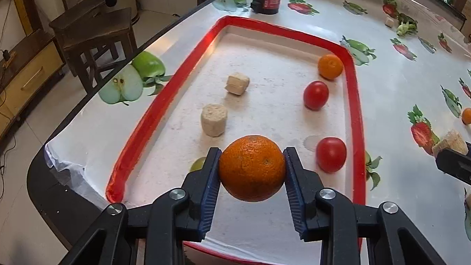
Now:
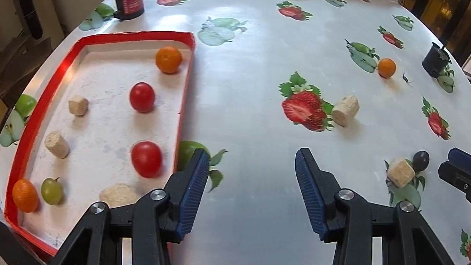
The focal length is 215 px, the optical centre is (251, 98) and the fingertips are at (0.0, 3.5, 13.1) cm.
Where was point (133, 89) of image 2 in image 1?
[312, 86]
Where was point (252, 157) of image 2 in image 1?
[396, 167]
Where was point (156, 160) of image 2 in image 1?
[345, 157]
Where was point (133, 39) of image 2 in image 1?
[285, 35]
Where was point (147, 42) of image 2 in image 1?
[300, 43]
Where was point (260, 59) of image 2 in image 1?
[391, 87]
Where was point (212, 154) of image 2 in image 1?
[372, 158]
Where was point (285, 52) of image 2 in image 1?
[405, 85]
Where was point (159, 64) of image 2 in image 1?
[321, 68]
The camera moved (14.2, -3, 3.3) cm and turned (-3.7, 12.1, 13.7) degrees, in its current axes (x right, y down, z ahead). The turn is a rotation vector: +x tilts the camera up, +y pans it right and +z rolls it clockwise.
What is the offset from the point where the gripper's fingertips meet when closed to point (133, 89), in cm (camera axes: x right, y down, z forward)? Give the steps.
Same point in image 1: (312, 86)
Lens distortion: too large to triangulate
Depth ≈ 20.9 cm
Right of the camera ≈ -12.8 cm
Down from the camera ≈ -0.9 cm
From the fingertips = (right, down, depth) - fingertips = (-12.8, -0.9, 20.9) - (0.0, 3.5, 13.1) = (-12.8, -4.4, 7.8) cm
Between the fingers? no
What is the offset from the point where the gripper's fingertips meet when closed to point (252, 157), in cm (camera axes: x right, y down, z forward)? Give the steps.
Same point in image 1: (396, 167)
Lens distortion: too large to triangulate
Depth ≈ 21.2 cm
Right of the camera ≈ 0.1 cm
Down from the camera ≈ 6.0 cm
From the fingertips = (right, down, depth) - fingertips = (0.1, 6.0, 21.2) - (0.0, 3.5, 13.1) = (0.1, 2.5, 8.1) cm
Between the fingers? no
